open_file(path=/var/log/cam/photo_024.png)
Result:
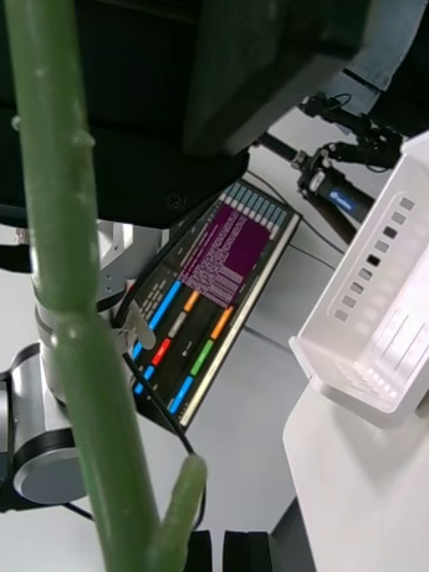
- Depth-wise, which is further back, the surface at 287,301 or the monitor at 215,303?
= surface at 287,301
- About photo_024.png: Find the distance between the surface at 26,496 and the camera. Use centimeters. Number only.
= 45
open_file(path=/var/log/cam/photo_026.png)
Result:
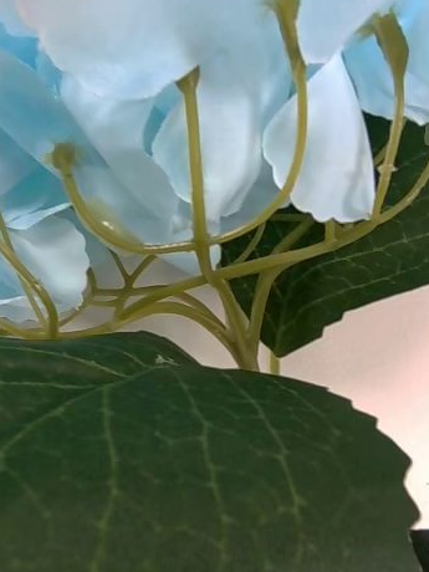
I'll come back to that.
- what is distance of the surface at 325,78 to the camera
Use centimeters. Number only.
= 7
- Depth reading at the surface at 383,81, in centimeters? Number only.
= 8
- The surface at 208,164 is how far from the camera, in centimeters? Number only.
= 8
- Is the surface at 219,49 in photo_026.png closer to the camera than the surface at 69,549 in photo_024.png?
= Yes
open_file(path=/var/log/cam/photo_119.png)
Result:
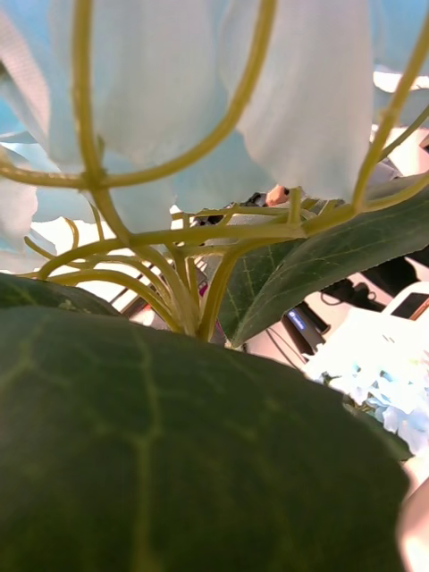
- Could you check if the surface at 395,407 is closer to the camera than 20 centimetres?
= No
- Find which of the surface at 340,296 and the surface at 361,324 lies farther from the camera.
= surface at 340,296
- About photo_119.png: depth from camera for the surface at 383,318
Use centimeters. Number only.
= 54
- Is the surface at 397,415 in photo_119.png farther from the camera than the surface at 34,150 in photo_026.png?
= Yes
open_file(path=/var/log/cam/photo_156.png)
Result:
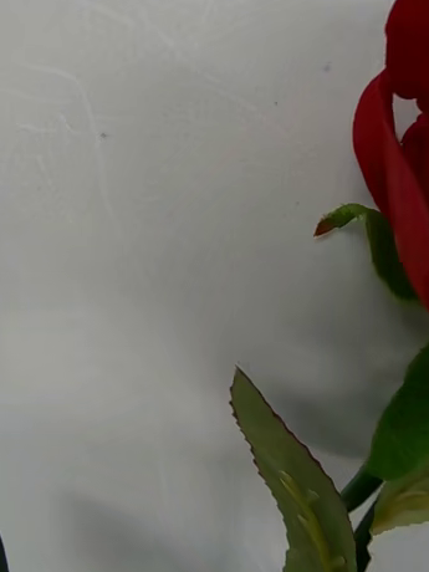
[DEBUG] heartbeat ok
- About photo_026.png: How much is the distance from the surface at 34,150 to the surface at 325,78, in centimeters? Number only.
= 5
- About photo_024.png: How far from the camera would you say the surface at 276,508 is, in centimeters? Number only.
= 253
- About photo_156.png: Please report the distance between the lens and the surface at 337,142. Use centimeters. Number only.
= 10
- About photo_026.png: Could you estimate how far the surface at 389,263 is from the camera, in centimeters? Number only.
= 10
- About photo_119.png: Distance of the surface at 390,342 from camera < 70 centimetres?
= Yes
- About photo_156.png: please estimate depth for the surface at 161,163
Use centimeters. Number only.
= 11
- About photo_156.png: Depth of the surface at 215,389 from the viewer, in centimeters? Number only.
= 12
